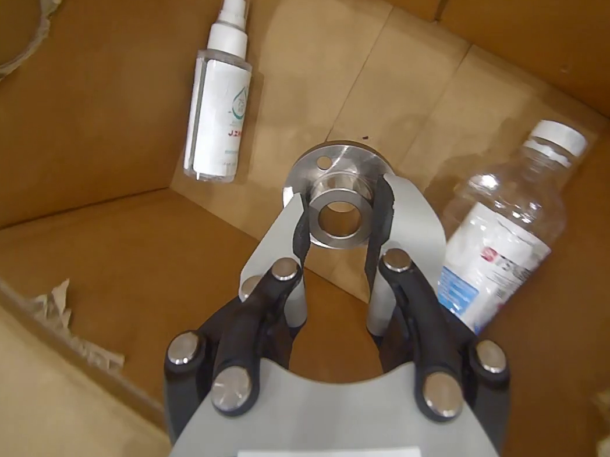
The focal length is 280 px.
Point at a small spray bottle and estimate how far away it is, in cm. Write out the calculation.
Location: (220, 119)
Edges: (193, 81), (249, 89)
Size in the image = sqrt((249 - 193)^2 + (89 - 81)^2) = 57 px
Actual size: about 3.8 cm
Distance from the camera = focal length * actual size / size in the image = 280 * 3.8 / 57 = 18.7 cm
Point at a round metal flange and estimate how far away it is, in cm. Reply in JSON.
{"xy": [337, 194], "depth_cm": 12.9}
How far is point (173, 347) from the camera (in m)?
0.068
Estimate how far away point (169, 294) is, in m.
0.164
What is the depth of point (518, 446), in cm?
12.6
